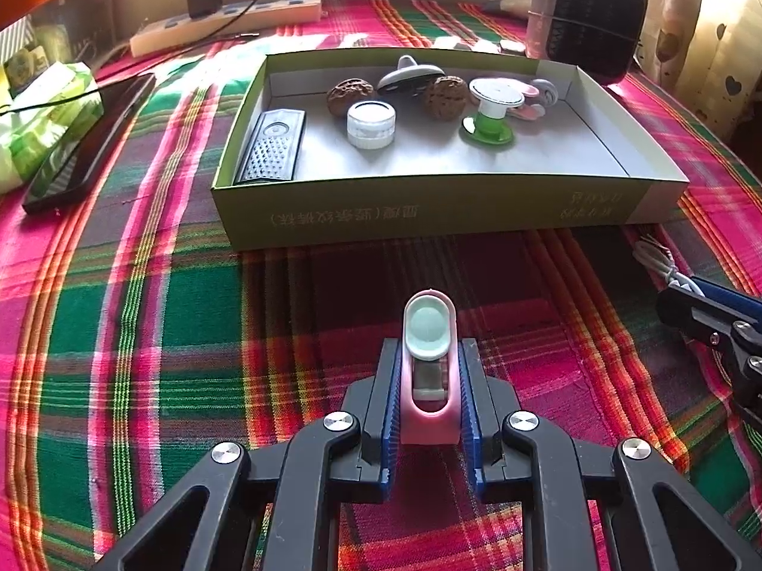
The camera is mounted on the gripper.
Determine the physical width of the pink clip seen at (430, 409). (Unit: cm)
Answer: 1.7 cm.
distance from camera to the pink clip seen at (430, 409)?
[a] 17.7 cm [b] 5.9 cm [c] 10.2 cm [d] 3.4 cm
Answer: c
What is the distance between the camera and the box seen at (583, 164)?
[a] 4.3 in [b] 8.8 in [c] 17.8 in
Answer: b
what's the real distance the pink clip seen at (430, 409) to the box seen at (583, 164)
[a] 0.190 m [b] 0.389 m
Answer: a
